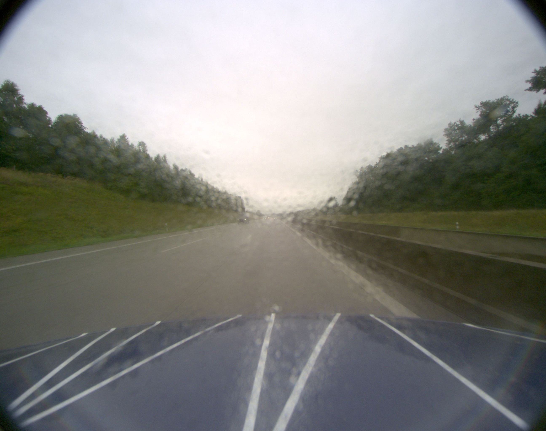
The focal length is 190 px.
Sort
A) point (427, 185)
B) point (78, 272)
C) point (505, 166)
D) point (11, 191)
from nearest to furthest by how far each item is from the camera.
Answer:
point (78, 272), point (11, 191), point (505, 166), point (427, 185)

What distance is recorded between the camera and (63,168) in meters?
34.5

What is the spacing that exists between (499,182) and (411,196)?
1025 inches

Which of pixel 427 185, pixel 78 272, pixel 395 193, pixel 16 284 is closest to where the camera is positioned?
pixel 16 284

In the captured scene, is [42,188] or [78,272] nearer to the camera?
[78,272]

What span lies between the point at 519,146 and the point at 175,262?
48704 mm

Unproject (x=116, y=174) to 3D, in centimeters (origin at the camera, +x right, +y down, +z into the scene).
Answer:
(-2653, -718, 3221)

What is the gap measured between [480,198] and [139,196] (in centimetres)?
6309

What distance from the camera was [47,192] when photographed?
64.8 ft

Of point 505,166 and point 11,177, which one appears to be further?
point 505,166

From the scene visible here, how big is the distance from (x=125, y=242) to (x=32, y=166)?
31.6m

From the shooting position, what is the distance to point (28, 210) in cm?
1568

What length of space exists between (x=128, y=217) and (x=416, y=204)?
67.2 meters

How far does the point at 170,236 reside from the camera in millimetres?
17808

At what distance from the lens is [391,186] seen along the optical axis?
207 ft

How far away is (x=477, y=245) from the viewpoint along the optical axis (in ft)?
17.7

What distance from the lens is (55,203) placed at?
19204mm

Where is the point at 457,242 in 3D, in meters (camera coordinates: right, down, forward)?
(5.73, 0.76, 5.99)

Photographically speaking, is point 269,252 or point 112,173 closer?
point 269,252

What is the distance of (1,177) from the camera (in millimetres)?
18905

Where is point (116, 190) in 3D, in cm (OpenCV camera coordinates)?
(-2601, -456, 3167)

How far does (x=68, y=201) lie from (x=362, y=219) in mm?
61083

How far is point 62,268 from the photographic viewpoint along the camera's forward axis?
6979 mm
